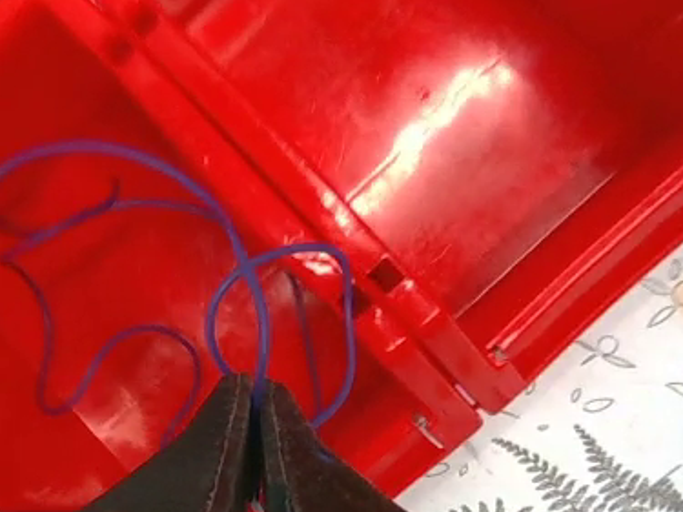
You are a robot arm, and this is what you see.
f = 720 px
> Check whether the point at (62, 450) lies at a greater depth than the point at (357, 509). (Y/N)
Y
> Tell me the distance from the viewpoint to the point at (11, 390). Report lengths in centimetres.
22.4
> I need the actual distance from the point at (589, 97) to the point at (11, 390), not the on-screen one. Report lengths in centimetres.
21.6
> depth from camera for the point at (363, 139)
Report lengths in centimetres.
25.5
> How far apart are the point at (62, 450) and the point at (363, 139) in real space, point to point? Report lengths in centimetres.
14.6
